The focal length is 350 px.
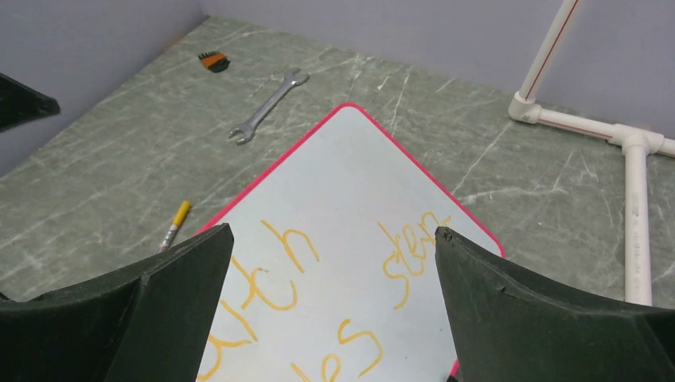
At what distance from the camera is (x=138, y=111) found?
2.223 ft

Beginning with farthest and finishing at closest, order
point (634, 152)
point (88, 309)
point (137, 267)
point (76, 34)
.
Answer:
point (76, 34)
point (634, 152)
point (137, 267)
point (88, 309)

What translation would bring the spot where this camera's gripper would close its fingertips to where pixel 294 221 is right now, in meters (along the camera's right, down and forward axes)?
(-0.045, 0.015, 0.211)

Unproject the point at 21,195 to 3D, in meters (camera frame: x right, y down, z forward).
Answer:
(-0.539, 0.010, 0.572)

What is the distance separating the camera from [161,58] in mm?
775

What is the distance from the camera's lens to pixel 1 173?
0.608 meters

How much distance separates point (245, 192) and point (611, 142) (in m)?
0.602

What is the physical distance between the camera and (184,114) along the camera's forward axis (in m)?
0.666

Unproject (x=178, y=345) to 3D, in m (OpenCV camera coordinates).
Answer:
(-0.050, 0.048, 0.104)

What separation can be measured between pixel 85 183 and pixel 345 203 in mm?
479

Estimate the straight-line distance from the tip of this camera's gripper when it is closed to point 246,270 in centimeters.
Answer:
20.5

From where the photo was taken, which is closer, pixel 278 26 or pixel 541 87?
pixel 541 87

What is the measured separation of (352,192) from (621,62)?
49.1cm

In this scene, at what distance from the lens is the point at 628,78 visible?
1.797 feet

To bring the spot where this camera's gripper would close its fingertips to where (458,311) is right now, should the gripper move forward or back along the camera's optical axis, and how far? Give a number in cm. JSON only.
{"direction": "back", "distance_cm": 3.1}

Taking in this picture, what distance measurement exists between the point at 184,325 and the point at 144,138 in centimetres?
63.1

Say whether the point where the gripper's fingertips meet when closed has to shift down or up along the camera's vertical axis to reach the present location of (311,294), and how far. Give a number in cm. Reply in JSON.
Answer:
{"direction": "down", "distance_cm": 8.5}

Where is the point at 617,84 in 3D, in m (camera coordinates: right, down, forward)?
(0.450, -0.172, 0.562)

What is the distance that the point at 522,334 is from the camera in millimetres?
75

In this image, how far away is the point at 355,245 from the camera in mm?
379

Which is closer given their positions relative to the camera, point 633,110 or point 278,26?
point 633,110

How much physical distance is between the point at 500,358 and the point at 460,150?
53.8cm

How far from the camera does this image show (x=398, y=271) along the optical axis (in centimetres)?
38.9

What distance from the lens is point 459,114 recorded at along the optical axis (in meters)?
0.637

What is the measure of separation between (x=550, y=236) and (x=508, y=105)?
0.274 m

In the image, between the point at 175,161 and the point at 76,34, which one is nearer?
the point at 175,161

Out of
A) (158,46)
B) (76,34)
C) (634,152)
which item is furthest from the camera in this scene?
(158,46)
